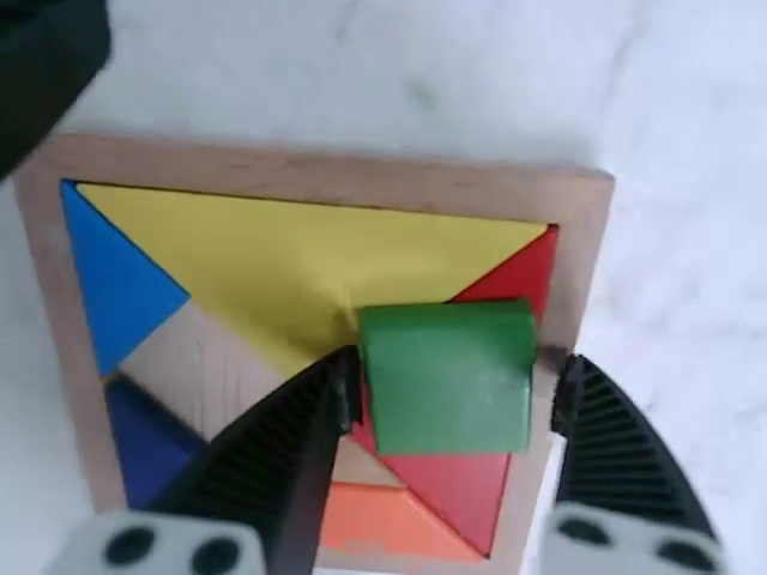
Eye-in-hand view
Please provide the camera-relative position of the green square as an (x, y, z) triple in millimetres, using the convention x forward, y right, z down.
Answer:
(119, 11, 17)
